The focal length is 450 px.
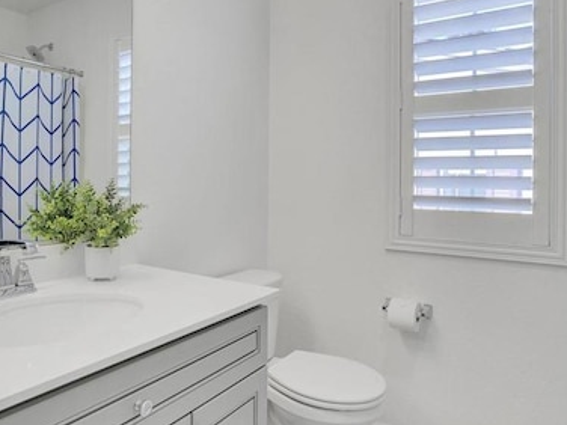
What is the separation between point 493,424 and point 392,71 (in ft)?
5.05

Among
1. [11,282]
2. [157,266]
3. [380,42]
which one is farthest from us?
[380,42]

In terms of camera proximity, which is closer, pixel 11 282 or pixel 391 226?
pixel 11 282

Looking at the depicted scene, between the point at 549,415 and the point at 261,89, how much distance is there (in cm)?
188

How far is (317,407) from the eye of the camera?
5.31 ft

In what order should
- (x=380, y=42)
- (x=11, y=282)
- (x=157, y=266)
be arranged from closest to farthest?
(x=11, y=282)
(x=157, y=266)
(x=380, y=42)

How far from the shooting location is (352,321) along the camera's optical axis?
89.2 inches

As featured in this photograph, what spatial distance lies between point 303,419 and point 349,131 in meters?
1.28

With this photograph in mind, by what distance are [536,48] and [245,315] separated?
1507mm

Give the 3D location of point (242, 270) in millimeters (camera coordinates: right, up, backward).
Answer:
(-218, -286, -2259)

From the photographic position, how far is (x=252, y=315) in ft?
4.33

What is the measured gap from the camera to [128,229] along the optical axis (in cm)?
140

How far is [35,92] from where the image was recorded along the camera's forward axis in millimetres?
1324

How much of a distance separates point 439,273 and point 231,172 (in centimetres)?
104

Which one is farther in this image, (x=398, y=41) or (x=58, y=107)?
(x=398, y=41)

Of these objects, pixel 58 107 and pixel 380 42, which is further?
pixel 380 42

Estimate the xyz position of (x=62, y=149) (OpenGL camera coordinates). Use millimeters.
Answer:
(-744, 211, -1415)

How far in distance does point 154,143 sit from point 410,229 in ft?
3.87

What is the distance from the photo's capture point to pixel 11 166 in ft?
4.13

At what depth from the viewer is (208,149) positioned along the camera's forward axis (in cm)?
201

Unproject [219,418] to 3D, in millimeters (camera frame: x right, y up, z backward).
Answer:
(-172, -528, -1180)

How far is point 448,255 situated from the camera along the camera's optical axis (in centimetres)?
203

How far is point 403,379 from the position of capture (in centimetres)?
216
